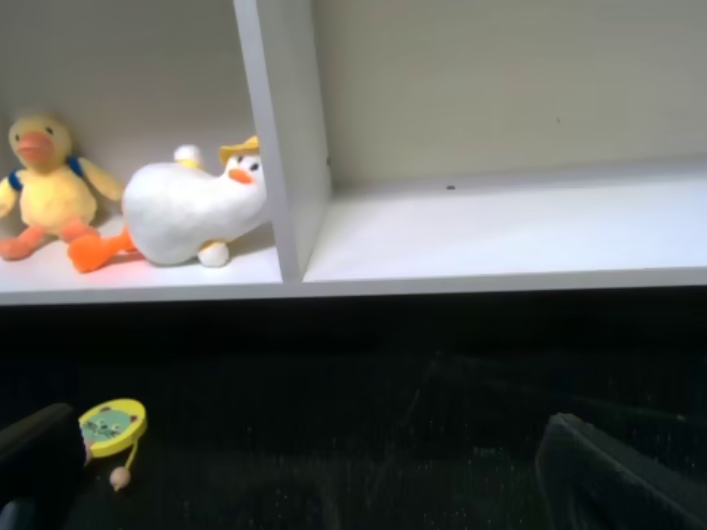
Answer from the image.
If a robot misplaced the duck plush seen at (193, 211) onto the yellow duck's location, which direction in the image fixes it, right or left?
right
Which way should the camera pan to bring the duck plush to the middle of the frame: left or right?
left
